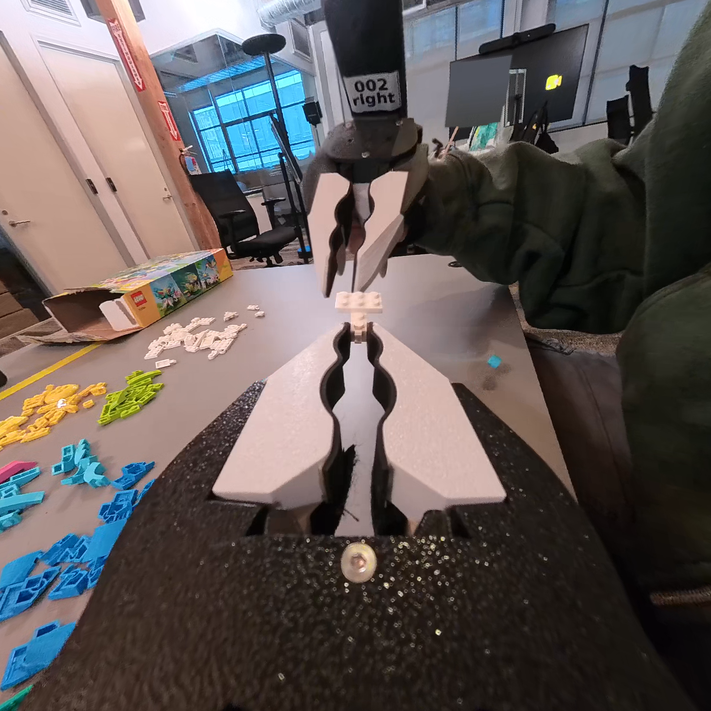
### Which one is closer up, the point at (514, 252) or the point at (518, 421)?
the point at (518, 421)

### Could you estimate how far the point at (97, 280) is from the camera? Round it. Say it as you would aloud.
three hundred fifty-five centimetres

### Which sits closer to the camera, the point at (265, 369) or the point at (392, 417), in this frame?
the point at (392, 417)

